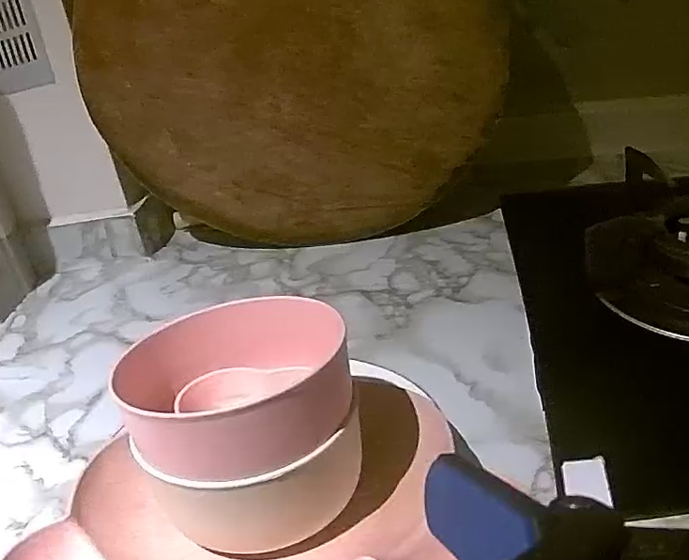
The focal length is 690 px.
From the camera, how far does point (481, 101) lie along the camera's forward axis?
578mm

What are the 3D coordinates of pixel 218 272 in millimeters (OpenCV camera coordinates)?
(-119, -8, 658)

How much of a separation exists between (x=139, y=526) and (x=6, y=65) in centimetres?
49.8

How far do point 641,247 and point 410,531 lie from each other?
298 millimetres

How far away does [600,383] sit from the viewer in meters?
0.424

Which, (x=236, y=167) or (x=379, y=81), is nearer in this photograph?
(x=379, y=81)

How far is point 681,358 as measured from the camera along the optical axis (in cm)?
42.6

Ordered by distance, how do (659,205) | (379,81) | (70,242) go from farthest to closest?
1. (70,242)
2. (379,81)
3. (659,205)

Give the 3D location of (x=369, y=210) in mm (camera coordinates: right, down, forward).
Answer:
(23, -63, 643)

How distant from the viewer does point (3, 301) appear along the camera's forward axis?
0.646 m

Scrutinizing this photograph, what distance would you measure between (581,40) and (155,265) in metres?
0.509

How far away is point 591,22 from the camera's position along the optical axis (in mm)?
681

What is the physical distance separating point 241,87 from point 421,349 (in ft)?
0.897

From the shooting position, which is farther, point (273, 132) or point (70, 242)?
point (70, 242)

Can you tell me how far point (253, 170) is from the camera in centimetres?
63.2

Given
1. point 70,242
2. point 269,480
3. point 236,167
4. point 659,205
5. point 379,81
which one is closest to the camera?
point 269,480

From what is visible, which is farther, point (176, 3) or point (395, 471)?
point (176, 3)

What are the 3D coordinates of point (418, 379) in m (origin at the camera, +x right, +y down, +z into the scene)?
(0.051, 0.066, 0.473)

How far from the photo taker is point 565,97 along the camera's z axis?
0.724m

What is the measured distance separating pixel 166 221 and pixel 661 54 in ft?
1.892

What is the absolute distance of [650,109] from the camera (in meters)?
0.712

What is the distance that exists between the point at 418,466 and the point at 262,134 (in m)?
0.358

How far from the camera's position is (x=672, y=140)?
2.372 feet
